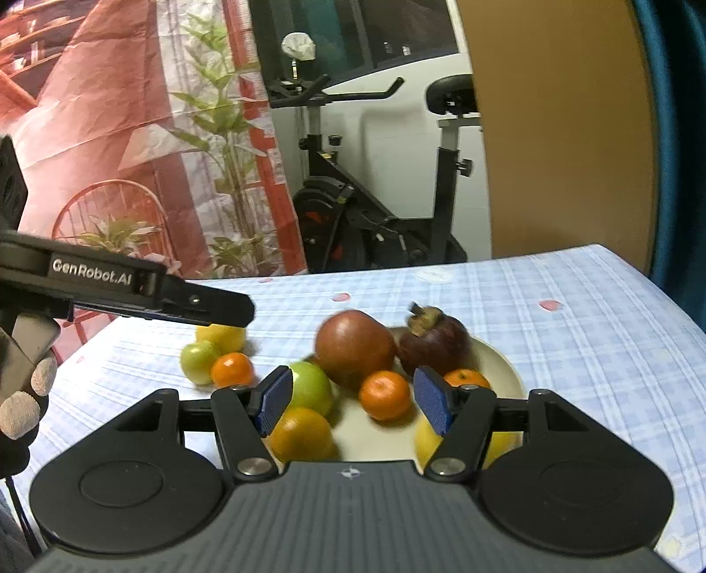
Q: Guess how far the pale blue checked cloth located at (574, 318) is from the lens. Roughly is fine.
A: Approx. 29 cm.
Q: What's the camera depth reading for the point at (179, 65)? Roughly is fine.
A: Approx. 82 cm.
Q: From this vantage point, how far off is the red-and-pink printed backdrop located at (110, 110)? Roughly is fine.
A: Approx. 70 cm.
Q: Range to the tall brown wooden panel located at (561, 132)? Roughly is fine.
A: Approx. 40 cm.
